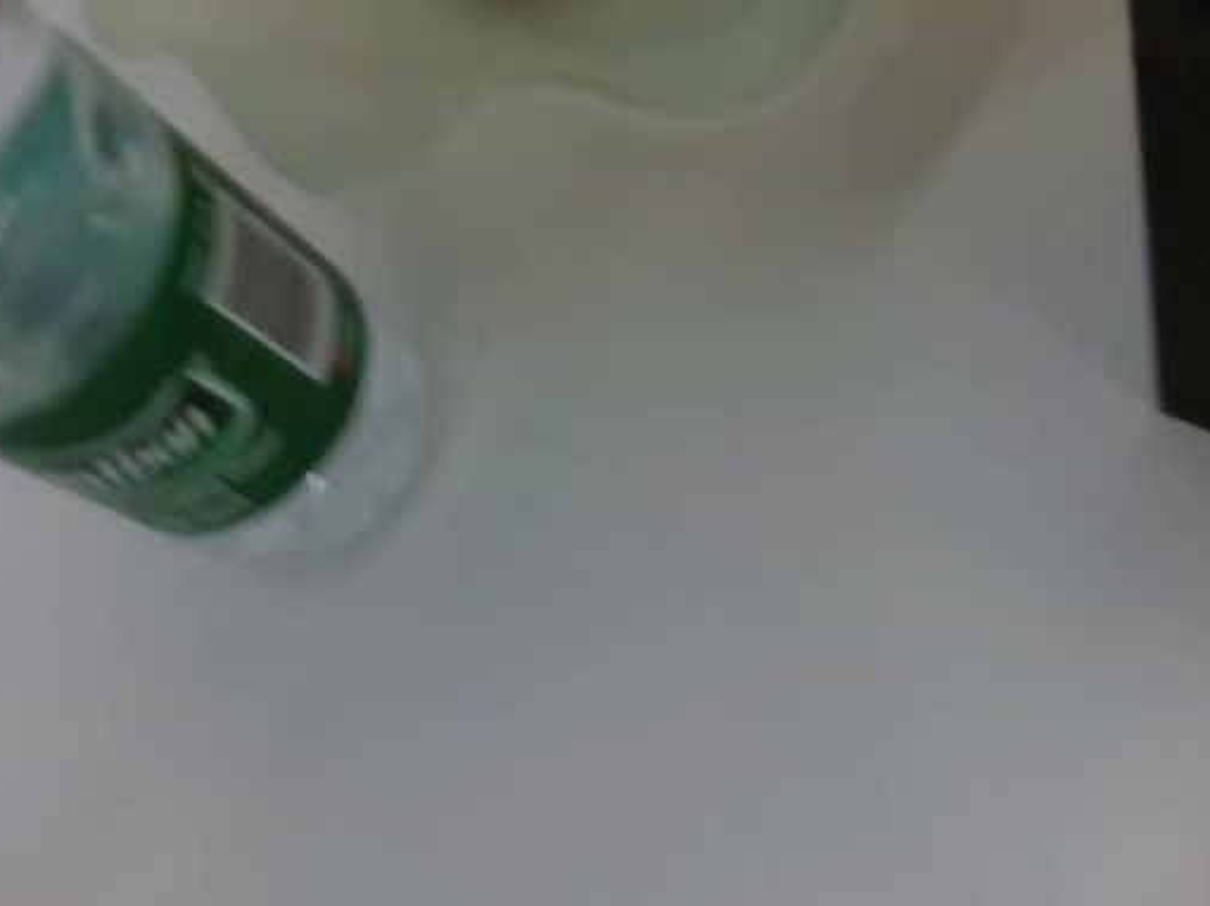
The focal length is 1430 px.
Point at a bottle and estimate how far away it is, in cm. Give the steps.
Location: (172, 356)
Opposite edges: (3, 457), (237, 186)
Size in the image = √((237 − 3)² + (457 − 186)²) = 358 px
Real size ≈ 5.5 cm
Depth = focal length × real size / size in the image = 1430 × 5.5 / 358 = 22.0 cm
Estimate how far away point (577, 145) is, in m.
0.292
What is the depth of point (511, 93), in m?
0.298
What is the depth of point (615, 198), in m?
0.286
